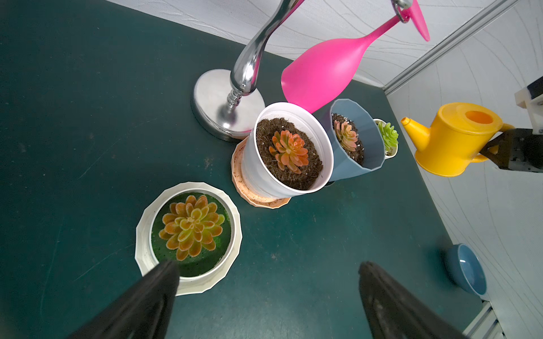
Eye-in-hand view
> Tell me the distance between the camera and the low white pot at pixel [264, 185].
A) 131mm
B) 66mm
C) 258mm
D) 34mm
C
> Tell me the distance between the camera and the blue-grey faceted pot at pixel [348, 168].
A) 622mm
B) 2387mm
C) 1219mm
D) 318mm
D
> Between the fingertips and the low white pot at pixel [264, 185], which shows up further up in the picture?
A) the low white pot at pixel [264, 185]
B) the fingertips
A
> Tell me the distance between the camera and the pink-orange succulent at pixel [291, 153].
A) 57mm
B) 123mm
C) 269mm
C
